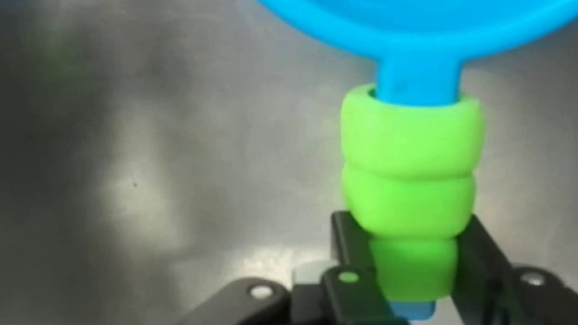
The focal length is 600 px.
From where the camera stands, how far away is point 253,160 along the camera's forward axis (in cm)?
25.4

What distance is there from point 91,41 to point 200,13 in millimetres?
44

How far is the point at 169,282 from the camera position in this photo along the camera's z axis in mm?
285

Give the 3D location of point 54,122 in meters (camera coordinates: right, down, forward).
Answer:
(-0.094, -0.016, 0.242)

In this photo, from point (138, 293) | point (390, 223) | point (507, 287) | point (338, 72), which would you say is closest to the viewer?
point (507, 287)

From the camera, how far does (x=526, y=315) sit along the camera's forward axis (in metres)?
0.112

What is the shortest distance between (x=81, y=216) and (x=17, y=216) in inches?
1.28

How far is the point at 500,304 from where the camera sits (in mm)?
131

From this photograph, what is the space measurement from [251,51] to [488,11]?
0.110m

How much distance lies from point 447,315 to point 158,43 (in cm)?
17.4

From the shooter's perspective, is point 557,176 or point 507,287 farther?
point 557,176

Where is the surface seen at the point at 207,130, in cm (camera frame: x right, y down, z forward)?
(-3.4, -1.3, 25.0)

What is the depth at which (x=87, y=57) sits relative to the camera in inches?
9.34

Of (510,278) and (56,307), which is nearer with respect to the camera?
(510,278)

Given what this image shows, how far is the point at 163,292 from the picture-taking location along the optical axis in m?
0.286

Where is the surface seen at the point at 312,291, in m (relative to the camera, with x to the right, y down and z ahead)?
(0.005, 0.028, 0.130)

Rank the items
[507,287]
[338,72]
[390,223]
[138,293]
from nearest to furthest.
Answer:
[507,287] < [390,223] < [338,72] < [138,293]

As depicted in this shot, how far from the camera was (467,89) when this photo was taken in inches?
8.95

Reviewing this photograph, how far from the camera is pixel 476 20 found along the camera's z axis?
14.1cm

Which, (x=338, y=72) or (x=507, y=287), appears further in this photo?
(x=338, y=72)

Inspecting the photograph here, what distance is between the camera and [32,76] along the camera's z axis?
233 mm

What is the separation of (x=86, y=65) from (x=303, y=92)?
0.086 m

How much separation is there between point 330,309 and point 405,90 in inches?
2.30
